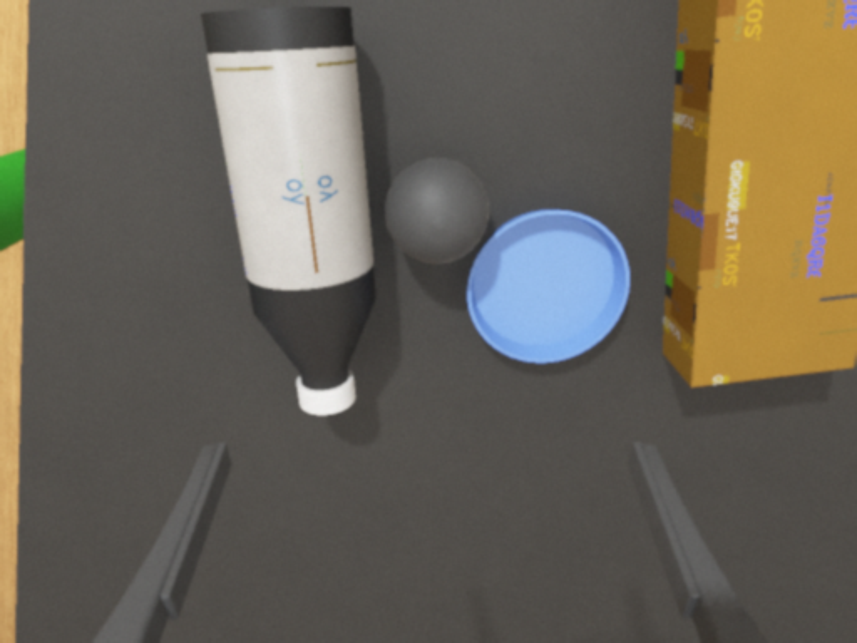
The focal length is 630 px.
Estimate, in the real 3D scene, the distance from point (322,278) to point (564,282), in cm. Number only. 14.1
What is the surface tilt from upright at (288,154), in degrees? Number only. 86
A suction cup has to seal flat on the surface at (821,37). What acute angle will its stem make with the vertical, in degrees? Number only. 0
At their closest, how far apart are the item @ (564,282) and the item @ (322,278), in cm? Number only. 5.0
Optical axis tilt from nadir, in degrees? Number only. 25
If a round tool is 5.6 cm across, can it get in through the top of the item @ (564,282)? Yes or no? yes
